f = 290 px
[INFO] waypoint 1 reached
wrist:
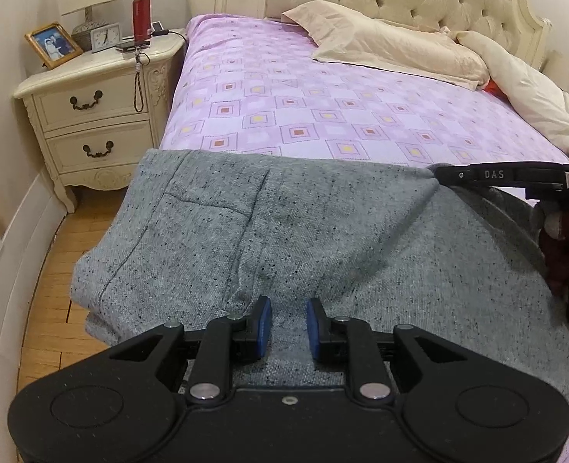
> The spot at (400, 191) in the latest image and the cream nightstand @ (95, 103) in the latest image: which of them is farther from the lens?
cream nightstand @ (95, 103) in the latest image
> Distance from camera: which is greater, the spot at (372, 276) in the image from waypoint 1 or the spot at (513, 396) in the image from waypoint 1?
spot at (372, 276) in the image from waypoint 1
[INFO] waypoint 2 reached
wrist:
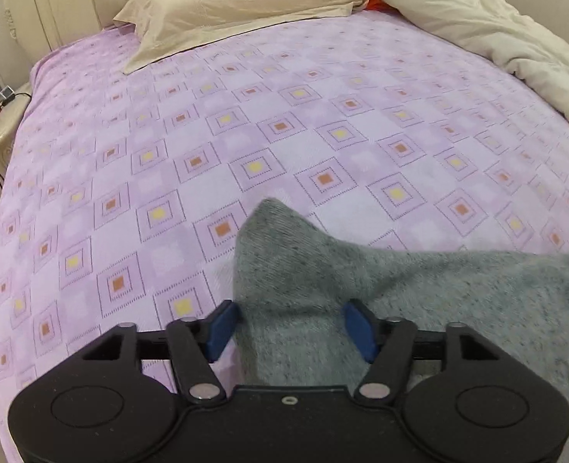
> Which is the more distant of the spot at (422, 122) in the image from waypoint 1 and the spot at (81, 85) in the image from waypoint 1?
spot at (81, 85) in the image from waypoint 1
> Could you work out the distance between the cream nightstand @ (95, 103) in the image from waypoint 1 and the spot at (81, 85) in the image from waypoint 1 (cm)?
7.5
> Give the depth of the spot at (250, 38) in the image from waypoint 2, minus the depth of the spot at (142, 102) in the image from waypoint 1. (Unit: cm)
-26.0
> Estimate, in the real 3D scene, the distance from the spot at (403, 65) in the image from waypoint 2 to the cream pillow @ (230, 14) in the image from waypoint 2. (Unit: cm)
36.1
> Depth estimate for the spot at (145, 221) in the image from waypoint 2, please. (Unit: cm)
19.9
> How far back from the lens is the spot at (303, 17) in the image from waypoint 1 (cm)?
73.5
